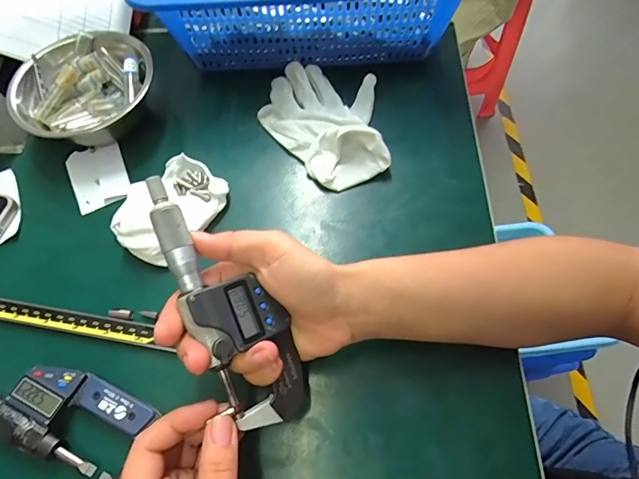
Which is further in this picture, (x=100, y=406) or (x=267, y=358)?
(x=100, y=406)

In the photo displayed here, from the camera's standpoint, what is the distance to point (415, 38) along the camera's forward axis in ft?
1.21

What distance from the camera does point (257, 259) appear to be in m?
0.22

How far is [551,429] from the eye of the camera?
436mm

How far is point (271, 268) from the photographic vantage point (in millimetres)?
221

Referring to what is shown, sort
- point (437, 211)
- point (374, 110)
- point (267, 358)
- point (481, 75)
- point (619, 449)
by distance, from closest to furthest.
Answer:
point (267, 358) < point (437, 211) < point (374, 110) < point (619, 449) < point (481, 75)

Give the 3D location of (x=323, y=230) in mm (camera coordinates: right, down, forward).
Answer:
(4, -7, 328)

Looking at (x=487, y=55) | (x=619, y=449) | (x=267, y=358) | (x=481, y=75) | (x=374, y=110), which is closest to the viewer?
(x=267, y=358)

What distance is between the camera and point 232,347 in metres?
0.21

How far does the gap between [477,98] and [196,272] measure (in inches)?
52.80

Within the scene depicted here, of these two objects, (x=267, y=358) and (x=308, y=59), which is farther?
(x=308, y=59)

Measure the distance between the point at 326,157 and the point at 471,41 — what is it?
29.70 inches

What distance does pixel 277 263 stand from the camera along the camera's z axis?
21.9 centimetres

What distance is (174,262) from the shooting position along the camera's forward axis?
0.22 metres

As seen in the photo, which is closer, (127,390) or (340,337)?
(340,337)

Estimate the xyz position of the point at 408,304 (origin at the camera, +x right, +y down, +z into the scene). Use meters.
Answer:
(0.054, 0.039, 0.237)

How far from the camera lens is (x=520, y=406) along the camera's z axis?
0.26 m

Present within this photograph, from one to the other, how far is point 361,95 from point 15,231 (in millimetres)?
338

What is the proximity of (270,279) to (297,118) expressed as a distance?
19.4 centimetres

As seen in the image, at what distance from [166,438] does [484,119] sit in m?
1.59

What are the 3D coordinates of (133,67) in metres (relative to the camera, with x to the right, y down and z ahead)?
(-0.177, -0.163, 0.371)

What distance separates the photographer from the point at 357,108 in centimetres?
38.4

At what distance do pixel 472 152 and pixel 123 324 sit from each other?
32.6 cm
